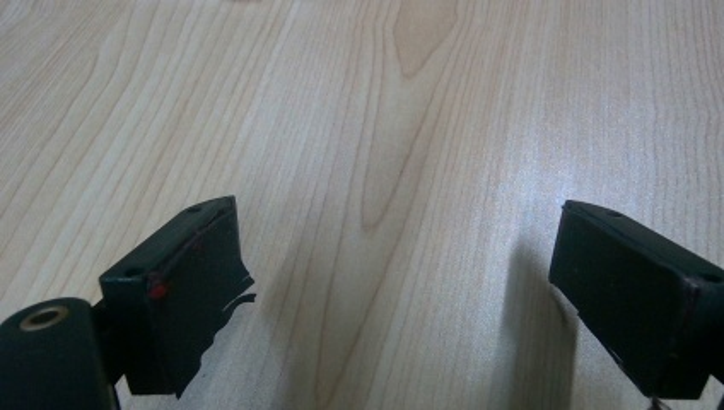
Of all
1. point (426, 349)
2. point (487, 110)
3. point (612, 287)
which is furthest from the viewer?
point (487, 110)

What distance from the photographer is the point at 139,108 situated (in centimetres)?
14.2

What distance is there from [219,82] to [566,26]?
13.2 centimetres

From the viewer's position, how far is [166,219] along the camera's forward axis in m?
0.122

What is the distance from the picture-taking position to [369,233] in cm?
11.3

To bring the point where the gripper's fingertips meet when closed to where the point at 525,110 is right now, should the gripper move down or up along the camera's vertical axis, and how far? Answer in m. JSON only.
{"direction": "up", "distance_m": 0.040}

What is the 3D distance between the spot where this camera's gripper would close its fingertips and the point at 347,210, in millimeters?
16

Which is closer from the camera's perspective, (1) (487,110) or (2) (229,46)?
(1) (487,110)

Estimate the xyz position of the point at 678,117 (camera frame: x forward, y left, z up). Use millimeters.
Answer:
(119, -102, 29)

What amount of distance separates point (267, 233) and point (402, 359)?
55mm

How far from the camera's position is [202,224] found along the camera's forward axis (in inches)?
3.10

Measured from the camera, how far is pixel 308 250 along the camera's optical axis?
113mm

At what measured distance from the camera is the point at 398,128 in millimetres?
126

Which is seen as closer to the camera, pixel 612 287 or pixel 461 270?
pixel 612 287

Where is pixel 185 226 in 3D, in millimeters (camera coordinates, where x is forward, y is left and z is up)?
(77, 37, -4)

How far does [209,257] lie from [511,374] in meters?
0.080

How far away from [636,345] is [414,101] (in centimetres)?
9.4

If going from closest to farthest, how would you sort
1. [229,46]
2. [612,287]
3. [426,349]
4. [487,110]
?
1. [612,287]
2. [426,349]
3. [487,110]
4. [229,46]

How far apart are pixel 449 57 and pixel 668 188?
8.1cm

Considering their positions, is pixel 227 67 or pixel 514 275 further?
pixel 227 67

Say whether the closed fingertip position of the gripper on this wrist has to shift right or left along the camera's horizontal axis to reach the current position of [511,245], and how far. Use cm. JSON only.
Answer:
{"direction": "right", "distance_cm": 3.4}

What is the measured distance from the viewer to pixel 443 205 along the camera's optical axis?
11.4 cm

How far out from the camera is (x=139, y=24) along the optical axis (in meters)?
0.160

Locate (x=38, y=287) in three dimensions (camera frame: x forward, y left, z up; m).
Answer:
(0.118, 0.104, -0.026)

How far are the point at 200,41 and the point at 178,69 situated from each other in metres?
0.015

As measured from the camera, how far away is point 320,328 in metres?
0.104

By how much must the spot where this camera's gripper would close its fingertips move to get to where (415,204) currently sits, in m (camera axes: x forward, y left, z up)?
(0.002, -0.007, 0.008)
